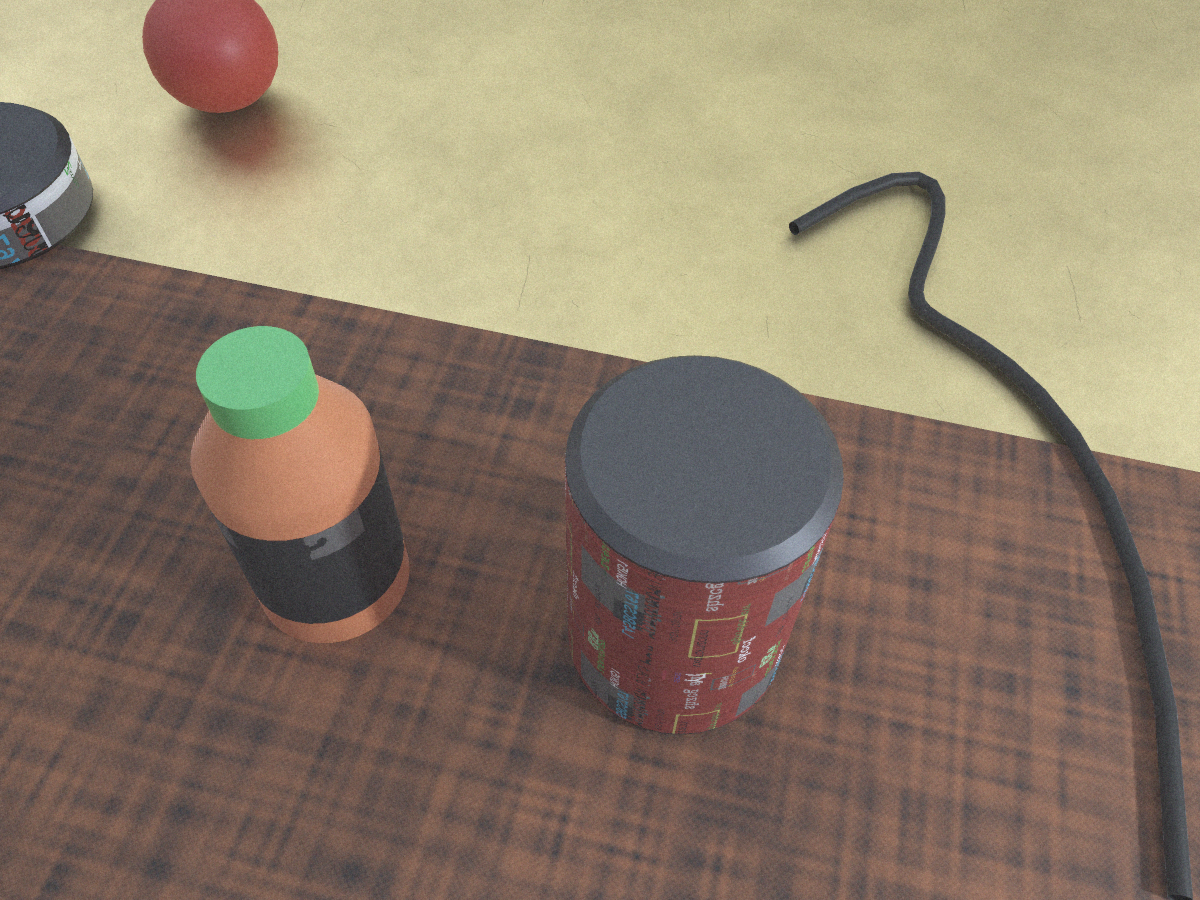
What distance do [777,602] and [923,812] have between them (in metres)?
0.106

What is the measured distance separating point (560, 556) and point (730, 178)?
0.233 meters

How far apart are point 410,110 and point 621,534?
1.186 ft

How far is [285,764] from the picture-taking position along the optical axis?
32.6 cm

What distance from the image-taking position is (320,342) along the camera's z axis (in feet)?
1.424

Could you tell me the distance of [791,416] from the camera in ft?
0.897

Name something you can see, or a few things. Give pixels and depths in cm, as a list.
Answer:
- can [692,536]: 25.0 cm

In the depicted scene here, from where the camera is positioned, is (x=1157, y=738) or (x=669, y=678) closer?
(x=669, y=678)

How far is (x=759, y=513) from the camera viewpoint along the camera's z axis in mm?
255

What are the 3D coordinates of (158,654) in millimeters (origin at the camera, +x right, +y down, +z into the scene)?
(-152, 70, 347)

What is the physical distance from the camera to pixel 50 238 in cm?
45.7

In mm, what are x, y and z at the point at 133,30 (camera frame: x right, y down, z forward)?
(-264, -238, 573)

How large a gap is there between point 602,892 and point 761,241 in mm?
299

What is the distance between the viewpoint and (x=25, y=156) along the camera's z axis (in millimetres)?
450

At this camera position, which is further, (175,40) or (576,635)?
(175,40)

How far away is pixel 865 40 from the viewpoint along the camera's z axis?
580mm

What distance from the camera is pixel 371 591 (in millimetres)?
338

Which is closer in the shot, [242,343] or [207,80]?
[242,343]
